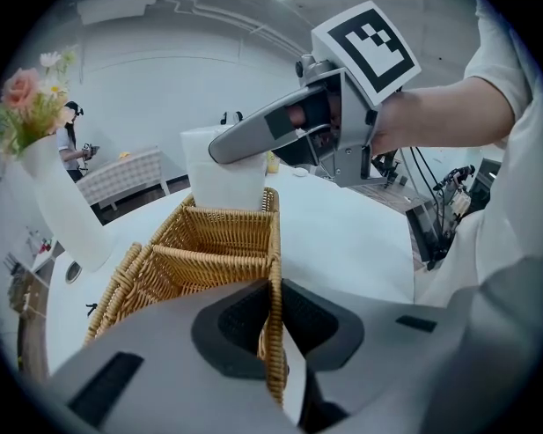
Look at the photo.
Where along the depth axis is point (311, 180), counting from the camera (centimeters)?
47.3 centimetres.
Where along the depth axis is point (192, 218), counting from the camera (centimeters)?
16.1 centimetres.
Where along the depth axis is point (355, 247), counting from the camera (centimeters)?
24.8 centimetres.
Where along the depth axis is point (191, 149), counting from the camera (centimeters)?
11.6 centimetres.
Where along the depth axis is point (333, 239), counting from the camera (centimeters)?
26.5 centimetres.
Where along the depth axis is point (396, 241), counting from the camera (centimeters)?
25.8 centimetres.
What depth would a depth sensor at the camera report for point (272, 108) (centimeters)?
8.0 centimetres.
